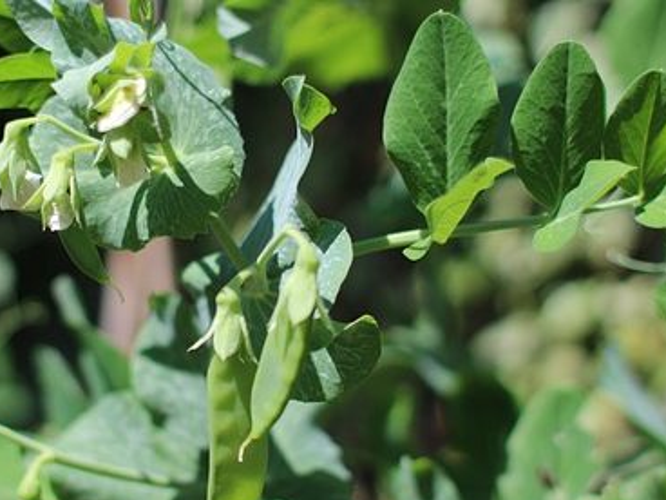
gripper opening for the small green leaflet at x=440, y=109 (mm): 27
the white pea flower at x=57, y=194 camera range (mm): 444
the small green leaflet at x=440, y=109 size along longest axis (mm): 47
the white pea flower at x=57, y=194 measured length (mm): 18
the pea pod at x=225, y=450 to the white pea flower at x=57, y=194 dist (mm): 70
